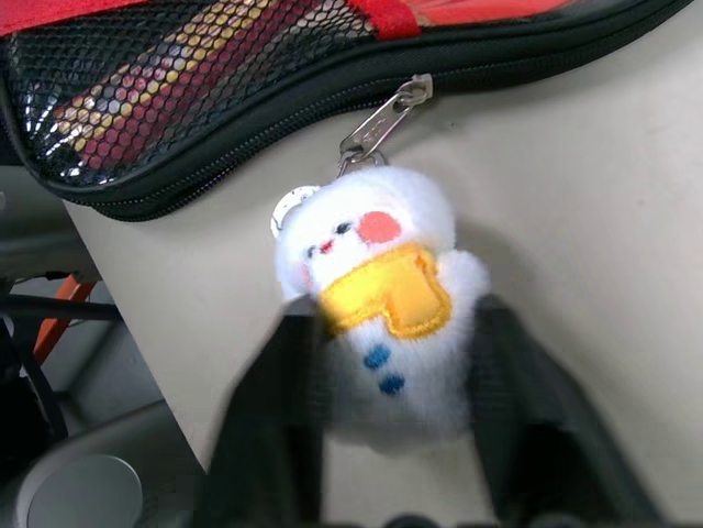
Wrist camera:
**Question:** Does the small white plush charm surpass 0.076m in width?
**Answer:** No

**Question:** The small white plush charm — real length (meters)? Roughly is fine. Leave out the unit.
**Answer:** 0.06

